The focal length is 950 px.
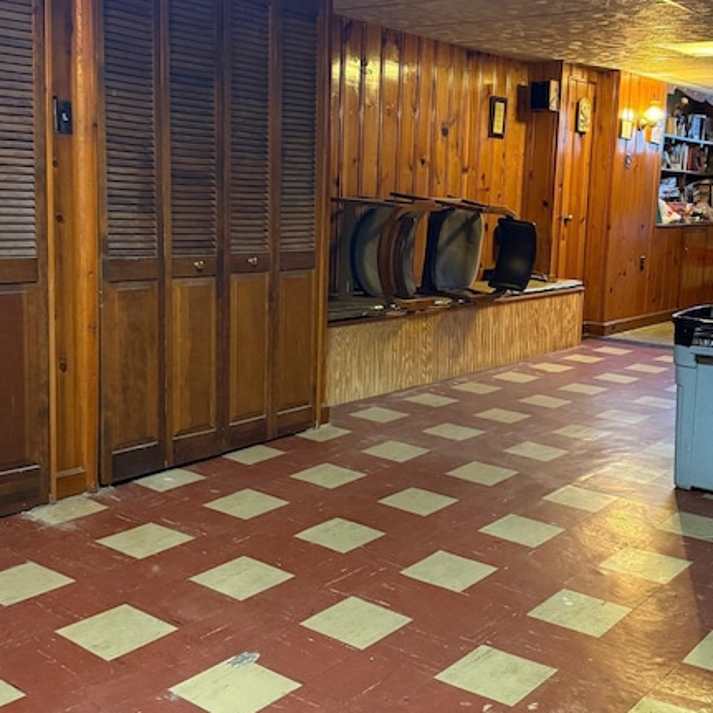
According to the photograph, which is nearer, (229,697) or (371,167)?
(229,697)

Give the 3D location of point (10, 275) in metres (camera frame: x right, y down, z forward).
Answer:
(-1.37, -0.32, 3.85)

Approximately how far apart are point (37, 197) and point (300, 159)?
1.56 m

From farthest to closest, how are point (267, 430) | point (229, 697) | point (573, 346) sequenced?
1. point (573, 346)
2. point (267, 430)
3. point (229, 697)

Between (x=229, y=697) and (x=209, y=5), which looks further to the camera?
(x=209, y=5)

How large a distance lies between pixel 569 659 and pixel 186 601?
1.25m

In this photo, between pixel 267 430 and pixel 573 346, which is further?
pixel 573 346

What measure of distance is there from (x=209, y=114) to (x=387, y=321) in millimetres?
2091

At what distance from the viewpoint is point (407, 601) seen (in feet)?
10.4

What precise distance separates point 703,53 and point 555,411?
3.44 metres

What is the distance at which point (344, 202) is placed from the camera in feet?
21.2

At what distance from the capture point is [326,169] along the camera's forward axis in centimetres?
520

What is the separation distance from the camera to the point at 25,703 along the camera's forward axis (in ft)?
8.35

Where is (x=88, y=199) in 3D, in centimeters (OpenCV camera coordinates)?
(-113, -66, 406)

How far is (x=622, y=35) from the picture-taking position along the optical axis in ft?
21.6

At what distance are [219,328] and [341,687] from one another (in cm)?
241

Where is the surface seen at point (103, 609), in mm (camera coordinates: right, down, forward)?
(-807, 809, 3106)

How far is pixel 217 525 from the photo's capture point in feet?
12.7

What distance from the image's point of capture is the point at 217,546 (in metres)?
3.64

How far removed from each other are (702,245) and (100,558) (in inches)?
347

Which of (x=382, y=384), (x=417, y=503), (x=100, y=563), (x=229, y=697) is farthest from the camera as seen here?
(x=382, y=384)

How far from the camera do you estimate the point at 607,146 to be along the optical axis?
340 inches

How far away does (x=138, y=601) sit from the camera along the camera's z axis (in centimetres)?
316
